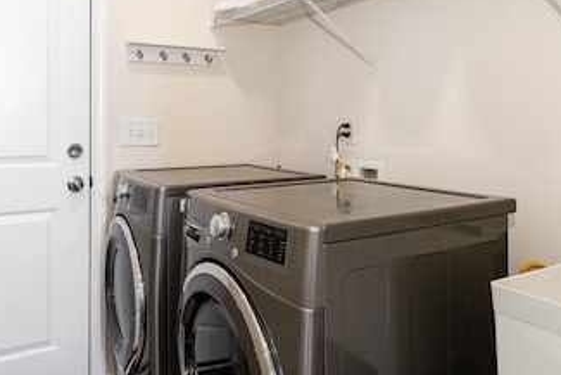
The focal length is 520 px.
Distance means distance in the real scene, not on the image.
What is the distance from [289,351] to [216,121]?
162 cm

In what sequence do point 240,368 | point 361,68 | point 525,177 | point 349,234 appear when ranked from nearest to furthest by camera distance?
1. point 349,234
2. point 240,368
3. point 525,177
4. point 361,68

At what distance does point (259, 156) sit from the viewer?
266 centimetres

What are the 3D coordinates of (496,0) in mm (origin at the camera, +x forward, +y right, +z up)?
(1548, 671, 582)

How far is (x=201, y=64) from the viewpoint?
244 cm

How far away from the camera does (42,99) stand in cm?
209

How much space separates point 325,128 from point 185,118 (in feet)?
2.16

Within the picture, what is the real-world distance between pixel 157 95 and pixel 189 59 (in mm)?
232

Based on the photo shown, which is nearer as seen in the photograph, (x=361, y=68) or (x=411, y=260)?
(x=411, y=260)

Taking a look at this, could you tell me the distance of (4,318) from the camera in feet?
6.89

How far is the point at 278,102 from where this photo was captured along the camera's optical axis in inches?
105

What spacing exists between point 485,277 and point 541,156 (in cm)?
41

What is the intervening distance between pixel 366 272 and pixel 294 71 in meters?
1.65

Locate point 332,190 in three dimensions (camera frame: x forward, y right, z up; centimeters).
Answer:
(161, 16, 0)

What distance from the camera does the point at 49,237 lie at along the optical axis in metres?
2.16

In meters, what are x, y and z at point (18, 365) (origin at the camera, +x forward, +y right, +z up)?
(2.15, -1.04, -0.69)

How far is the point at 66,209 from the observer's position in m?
2.18

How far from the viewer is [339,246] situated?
104cm

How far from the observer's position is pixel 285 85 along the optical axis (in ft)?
8.60

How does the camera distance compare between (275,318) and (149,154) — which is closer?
(275,318)

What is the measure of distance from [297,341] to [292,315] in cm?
5

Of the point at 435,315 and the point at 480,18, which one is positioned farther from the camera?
the point at 480,18

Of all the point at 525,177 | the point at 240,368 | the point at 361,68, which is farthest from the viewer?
the point at 361,68
